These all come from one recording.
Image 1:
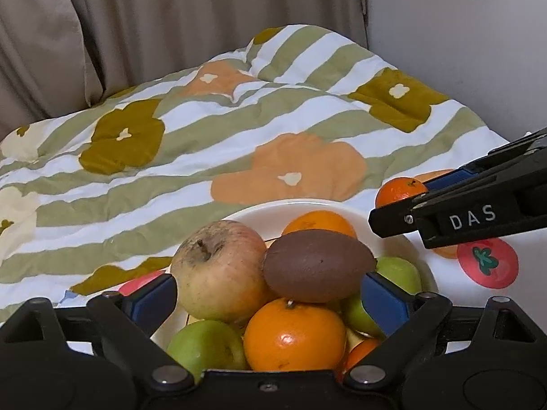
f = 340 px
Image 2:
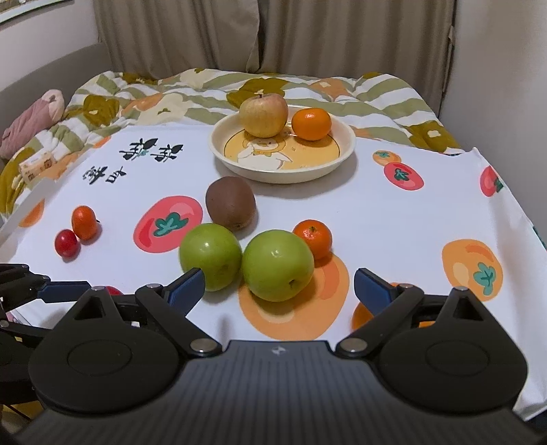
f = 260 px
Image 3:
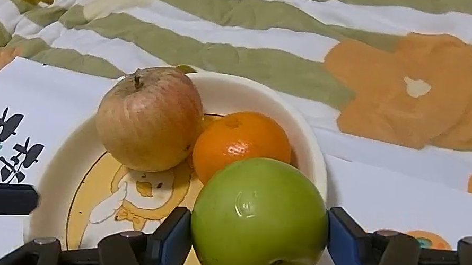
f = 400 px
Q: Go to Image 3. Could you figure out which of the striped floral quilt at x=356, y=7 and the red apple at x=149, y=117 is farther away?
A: striped floral quilt
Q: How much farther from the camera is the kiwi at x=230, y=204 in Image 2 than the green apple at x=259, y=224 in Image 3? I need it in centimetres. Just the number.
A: 11.8
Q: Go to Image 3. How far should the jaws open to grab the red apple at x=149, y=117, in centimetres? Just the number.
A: 7.3
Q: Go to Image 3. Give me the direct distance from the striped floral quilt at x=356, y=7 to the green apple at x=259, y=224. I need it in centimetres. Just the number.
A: 61.4
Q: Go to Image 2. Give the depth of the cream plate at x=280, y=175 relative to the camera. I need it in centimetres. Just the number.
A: 26.8
